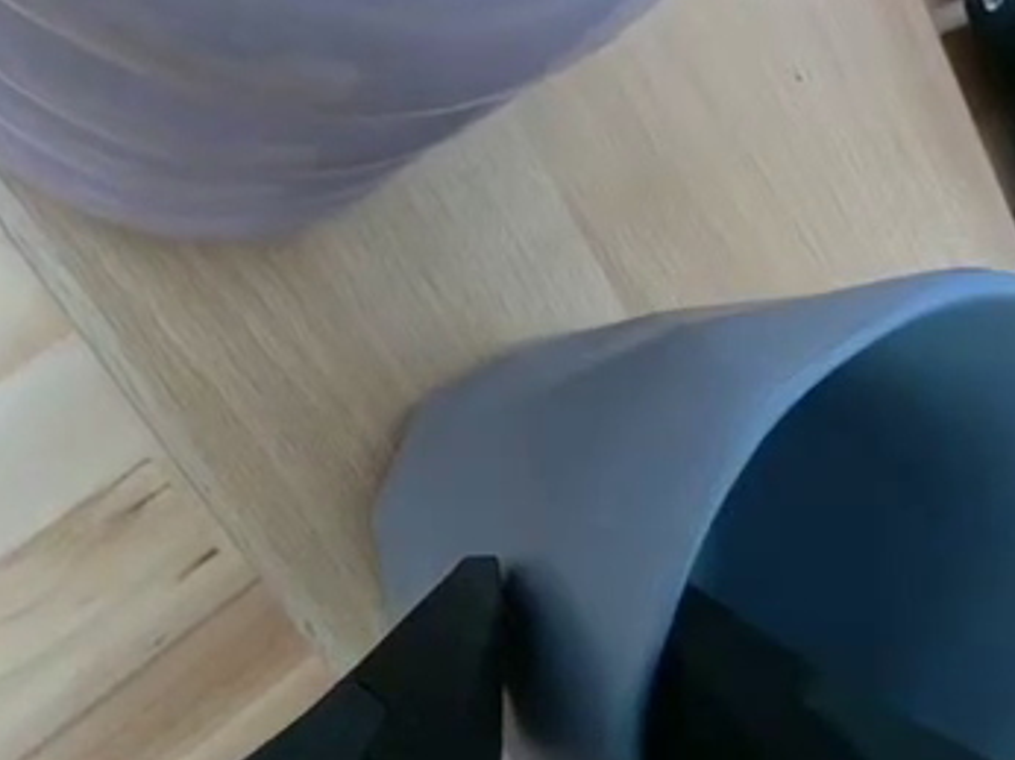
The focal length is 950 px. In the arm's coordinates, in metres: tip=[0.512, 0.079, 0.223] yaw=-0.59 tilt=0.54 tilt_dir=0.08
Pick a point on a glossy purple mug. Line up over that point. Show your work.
Glossy purple mug: at (200, 54)
Spot straight below the gripper: (379, 539)
Gap right in the picture: about -0.042 m
Gap up in the picture: about 0.049 m
Picture right, in the arm's axes = (cos(yaw), sin(yaw)) = (cos(-0.59), sin(-0.59)) = (0.831, -0.556)
Picture up, in the arm's axes = (-sin(yaw), cos(yaw)) = (0.556, 0.831)
Move = gap right * picture right + gap up * picture up = -0.042 * (0.831, -0.556) + 0.049 * (0.556, 0.831) = (-0.008, 0.064) m
New position = tip + move = (0.512, 0.079) + (-0.008, 0.064) = (0.504, 0.143) m
Length of the move = sqrt((-0.008)^2 + 0.064^2) = 0.064 m
Lined up already (within 0.02 m)? 0.064 >= 0.02, so no
